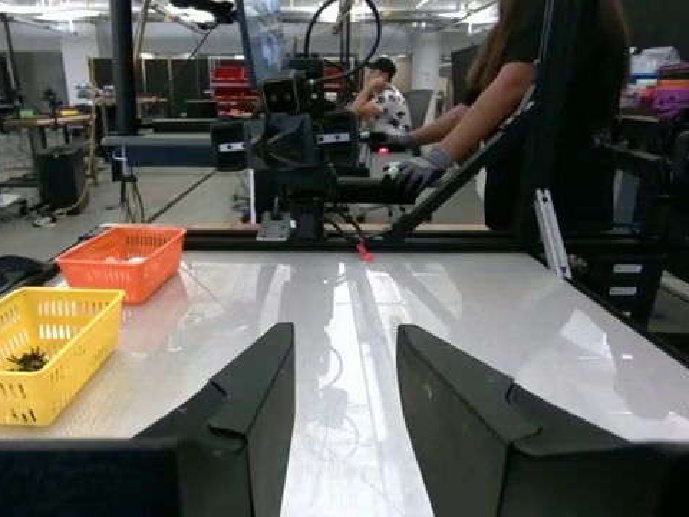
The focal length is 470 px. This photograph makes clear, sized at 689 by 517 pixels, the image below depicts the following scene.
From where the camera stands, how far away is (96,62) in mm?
4368

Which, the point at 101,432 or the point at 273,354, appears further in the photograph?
the point at 101,432

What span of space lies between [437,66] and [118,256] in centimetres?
476.4

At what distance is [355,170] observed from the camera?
108.9 cm

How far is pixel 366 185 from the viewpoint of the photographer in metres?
1.042

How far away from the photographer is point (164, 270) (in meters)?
0.603

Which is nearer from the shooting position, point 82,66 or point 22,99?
point 22,99

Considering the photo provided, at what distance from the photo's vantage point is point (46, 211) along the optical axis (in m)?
3.927

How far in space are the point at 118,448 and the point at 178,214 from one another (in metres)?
3.695

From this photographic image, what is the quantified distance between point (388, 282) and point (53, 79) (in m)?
5.044

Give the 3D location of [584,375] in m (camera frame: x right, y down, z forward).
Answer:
(0.219, 0.107, 0.442)

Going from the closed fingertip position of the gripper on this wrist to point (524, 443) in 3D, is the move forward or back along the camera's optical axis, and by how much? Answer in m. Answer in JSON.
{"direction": "back", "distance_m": 0.050}

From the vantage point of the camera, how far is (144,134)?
1103mm

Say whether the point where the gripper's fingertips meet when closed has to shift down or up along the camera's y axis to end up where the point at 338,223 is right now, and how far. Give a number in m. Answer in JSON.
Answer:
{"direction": "up", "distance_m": 0.084}

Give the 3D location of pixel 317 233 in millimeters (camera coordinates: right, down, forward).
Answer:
(-45, -41, 764)

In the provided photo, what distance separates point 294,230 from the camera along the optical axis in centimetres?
78.4

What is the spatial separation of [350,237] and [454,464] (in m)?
0.687

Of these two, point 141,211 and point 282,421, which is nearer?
point 282,421

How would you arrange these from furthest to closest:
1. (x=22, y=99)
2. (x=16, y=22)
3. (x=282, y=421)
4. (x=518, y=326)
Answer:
(x=16, y=22) → (x=22, y=99) → (x=518, y=326) → (x=282, y=421)

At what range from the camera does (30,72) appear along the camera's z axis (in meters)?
4.217

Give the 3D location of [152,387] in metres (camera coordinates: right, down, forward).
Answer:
(-0.168, 0.113, 0.392)

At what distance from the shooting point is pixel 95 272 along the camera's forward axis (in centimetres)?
52.7

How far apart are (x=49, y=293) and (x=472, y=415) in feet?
1.596

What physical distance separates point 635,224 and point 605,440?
3.178 ft

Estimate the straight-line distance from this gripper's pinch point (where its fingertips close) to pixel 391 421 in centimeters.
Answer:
28.3

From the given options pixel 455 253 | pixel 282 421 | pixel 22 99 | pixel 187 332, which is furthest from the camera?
pixel 22 99

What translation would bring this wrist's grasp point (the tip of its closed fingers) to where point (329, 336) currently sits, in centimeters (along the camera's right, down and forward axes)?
(-1.8, 6.2, 38.0)
